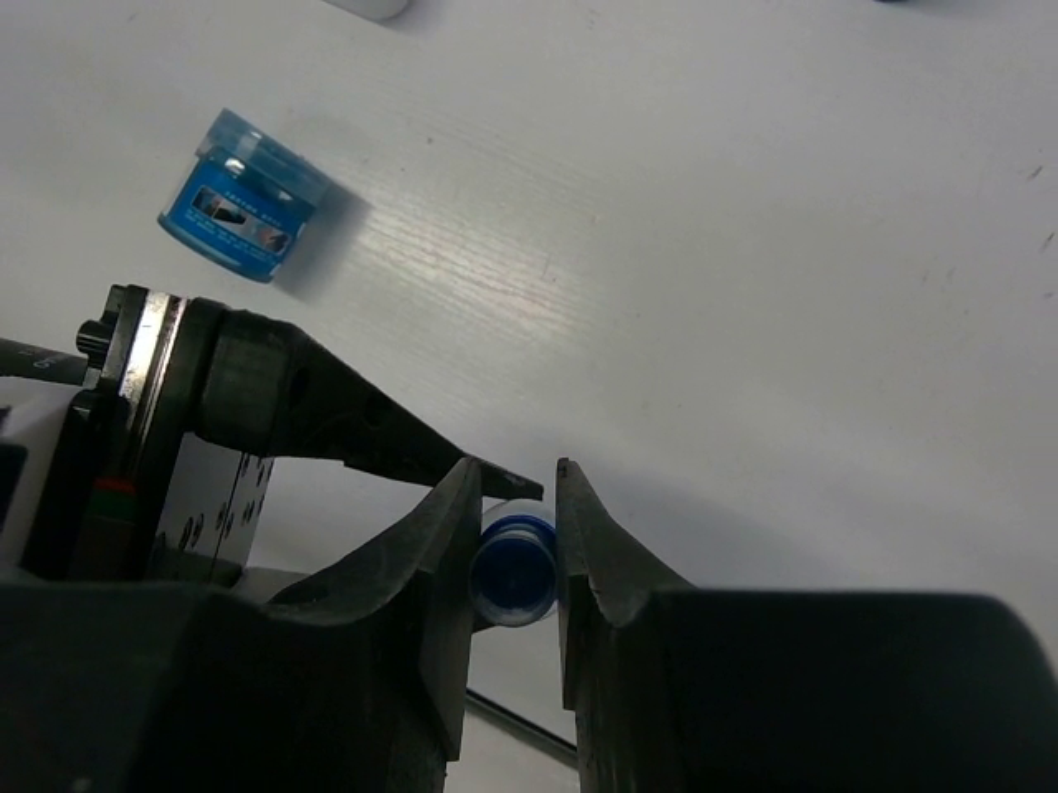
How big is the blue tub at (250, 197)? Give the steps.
Physical size ≈ 6.8 cm
Opposite edges: (209, 258), (279, 143)
Size in pixels = √((279 - 209)² + (258 - 143)²) = 135 px
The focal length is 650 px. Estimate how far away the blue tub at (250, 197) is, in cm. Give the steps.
Distance = focal length × physical size / size in pixels = 650 × 6.8 / 135 = 32.7 cm
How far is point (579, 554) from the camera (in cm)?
9.0
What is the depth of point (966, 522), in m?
0.35
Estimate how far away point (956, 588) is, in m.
0.35
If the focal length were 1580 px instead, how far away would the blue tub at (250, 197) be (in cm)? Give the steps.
Distance = focal length × physical size / size in pixels = 1580 × 6.8 / 135 = 79.6 cm
